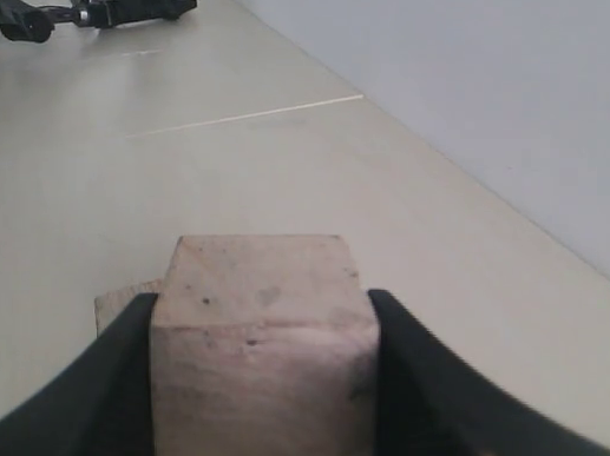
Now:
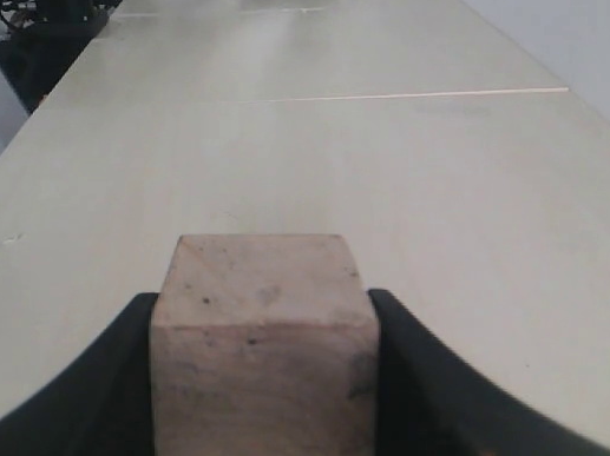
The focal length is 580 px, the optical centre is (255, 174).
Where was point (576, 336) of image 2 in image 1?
[375, 272]
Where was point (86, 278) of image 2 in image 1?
out of view
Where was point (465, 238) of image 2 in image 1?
[294, 220]
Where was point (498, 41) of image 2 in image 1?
[308, 63]
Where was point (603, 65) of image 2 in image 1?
[381, 73]
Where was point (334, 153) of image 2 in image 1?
[185, 172]
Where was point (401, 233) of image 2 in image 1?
[246, 225]
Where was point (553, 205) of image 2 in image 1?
[356, 184]
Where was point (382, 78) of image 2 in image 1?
[218, 104]
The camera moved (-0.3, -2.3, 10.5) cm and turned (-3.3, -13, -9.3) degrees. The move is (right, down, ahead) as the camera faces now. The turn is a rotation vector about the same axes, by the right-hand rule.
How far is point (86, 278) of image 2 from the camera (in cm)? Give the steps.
In image 1: out of view, so can't triangulate
Estimated depth ≈ 47.0 cm
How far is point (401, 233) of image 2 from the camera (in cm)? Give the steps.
In image 1: (246, 225)
Lens distortion: small
Corrected for the turn = (246, 225) rotated by (3.3, 13, 9.3) degrees = (373, 201)
Disparity in y = 201 - 233 = -32 px
Pixels from centre = 201 - 174 = 27 px
Depth = (focal length * move down - pixels from centre * move ahead) / disparity = (580 * (-2.3) - 27 * 10.5) / (-32) = (-1334 - 283.5) / (-32) = -1617.5 / (-32) = 50.5 cm
